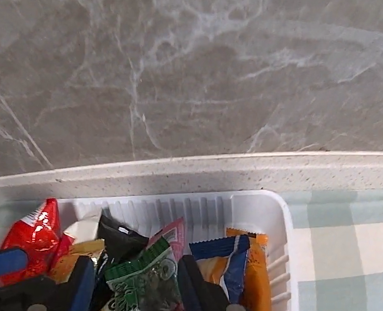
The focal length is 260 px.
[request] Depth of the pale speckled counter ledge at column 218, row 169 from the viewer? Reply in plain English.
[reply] The z-distance from the camera to the pale speckled counter ledge at column 218, row 169 is 8.9 inches.
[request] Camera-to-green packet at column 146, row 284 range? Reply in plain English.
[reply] The distance between the lens and the green packet at column 146, row 284 is 6.4 inches.
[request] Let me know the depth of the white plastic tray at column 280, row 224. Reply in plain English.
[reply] The white plastic tray at column 280, row 224 sits 8.3 inches from the camera.
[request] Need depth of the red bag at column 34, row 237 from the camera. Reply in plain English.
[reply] Measured from the camera, the red bag at column 34, row 237 is 7.5 inches away.
